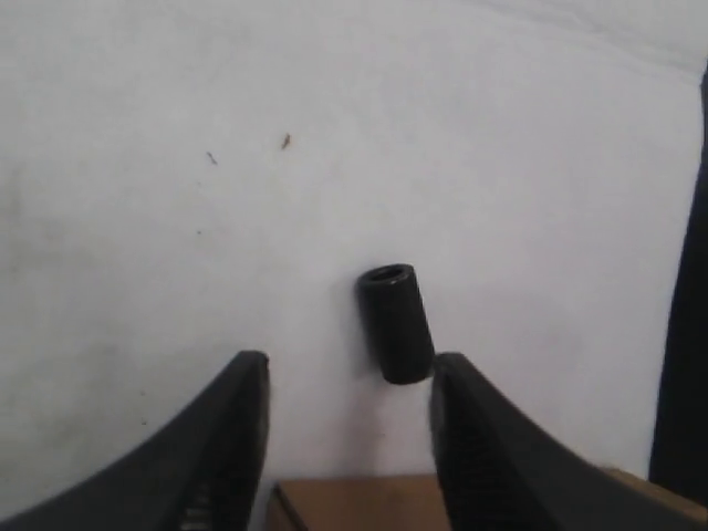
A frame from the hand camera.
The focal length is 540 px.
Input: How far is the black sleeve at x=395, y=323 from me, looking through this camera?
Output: 16.8 cm
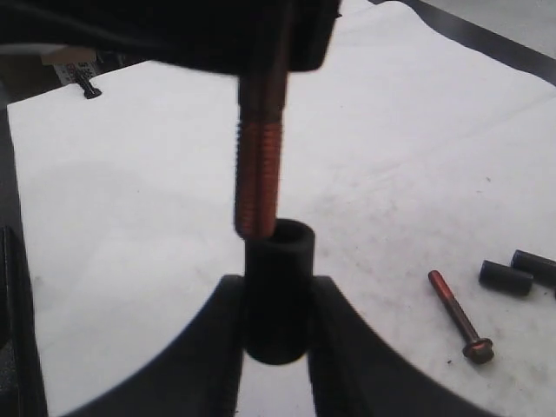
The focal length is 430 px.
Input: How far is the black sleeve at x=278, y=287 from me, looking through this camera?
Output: 10.3 cm
